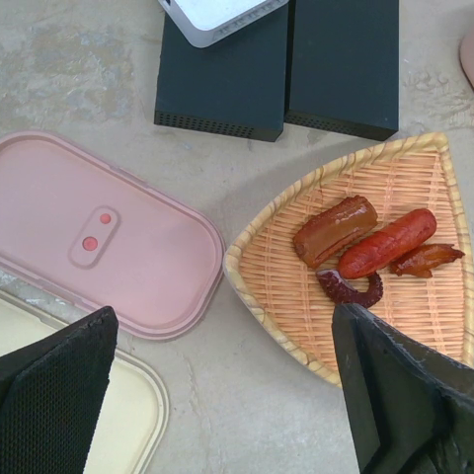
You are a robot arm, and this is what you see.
Counting everything to the gripper's left as seen by the camera, is the red sausage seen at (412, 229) one of the things counted?
=> no
Would cropping away the left half of this picture keep the red sausage in view?
=> yes
Hooking the wicker tray seen at (400, 172) and towing it leftward across the picture would take it which way, away from the centre or toward the centre?
=> toward the centre
If the wicker tray seen at (400, 172) were pushed to the right in the image, would it end up nearer the photo's centre?
=> no
